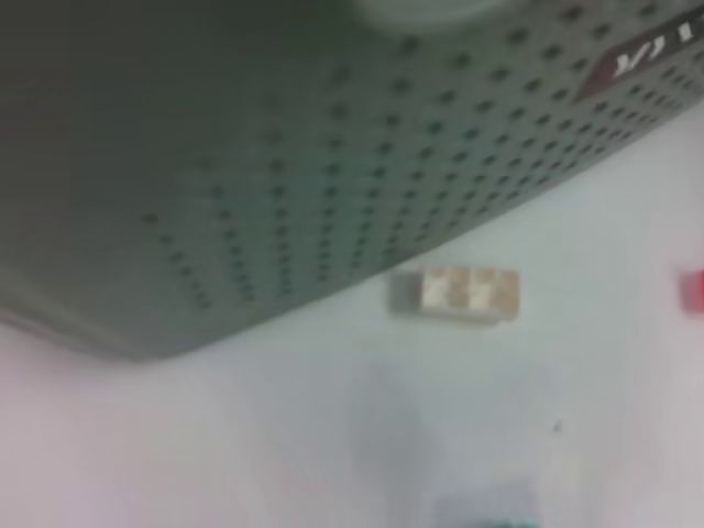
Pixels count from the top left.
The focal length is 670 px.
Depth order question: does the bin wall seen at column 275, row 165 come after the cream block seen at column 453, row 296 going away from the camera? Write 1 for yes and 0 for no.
0
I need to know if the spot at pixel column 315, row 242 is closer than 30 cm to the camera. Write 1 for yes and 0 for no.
1
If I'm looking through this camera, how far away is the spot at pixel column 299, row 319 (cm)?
I'd estimate 22.3 cm.
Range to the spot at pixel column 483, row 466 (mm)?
214 mm or so.
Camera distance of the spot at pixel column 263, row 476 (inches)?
Close to 8.2 in.
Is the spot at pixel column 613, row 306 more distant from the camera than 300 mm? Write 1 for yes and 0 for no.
0
